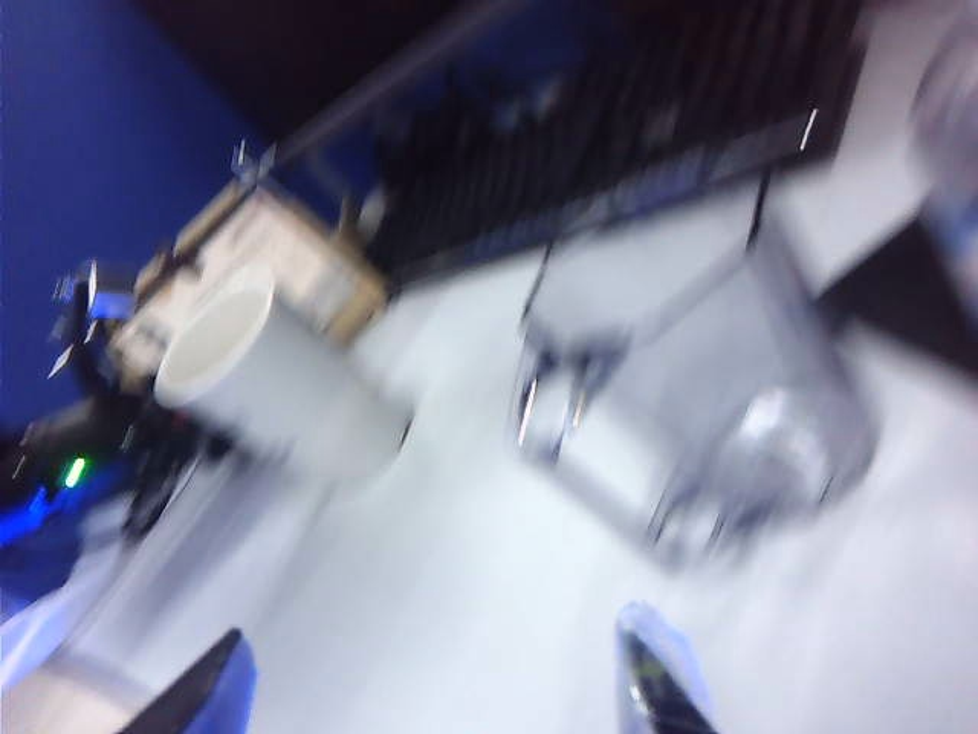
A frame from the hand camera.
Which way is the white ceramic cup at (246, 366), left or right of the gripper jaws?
left
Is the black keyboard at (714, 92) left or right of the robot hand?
right
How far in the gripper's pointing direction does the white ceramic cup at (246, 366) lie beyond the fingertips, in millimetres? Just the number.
240
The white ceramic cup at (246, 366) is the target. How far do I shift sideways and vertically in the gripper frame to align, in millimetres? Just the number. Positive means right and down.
-125, 106
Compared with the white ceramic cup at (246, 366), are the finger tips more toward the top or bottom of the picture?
bottom
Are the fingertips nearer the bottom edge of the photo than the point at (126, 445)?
yes
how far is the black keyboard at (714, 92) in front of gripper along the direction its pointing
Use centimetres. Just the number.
34.8
